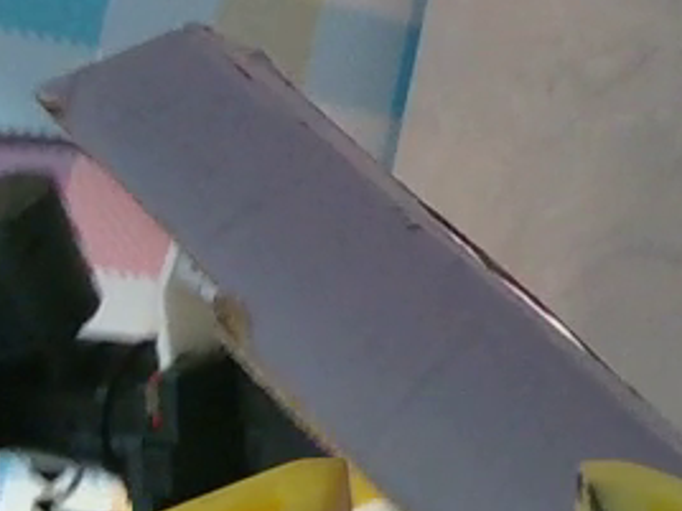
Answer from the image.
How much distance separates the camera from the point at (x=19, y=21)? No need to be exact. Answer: approx. 789 mm
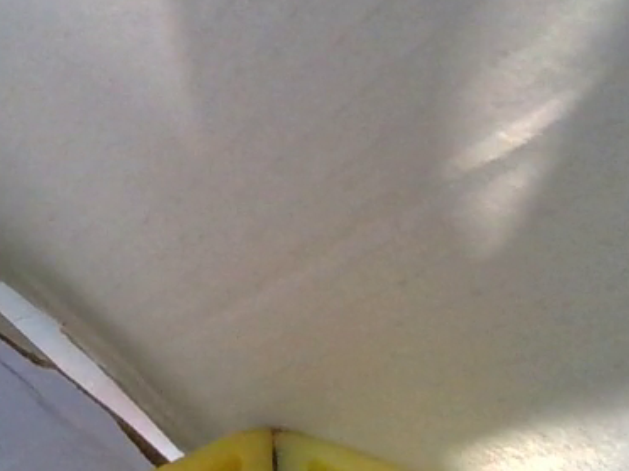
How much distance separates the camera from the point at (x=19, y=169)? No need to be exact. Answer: approx. 86 mm
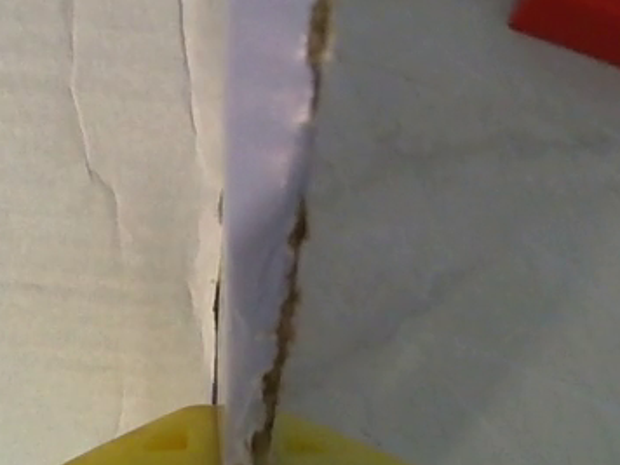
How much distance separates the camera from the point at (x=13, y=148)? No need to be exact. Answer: approx. 147 mm
